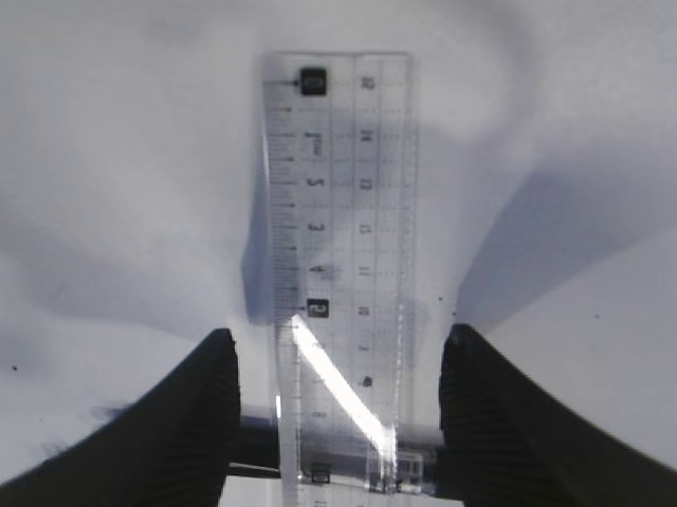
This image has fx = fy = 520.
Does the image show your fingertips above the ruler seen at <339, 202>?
No.

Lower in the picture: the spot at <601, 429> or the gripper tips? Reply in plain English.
In the picture, the spot at <601, 429> appears lower than the gripper tips.

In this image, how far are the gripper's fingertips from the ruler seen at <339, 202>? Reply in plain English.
Close to 1.3 inches.

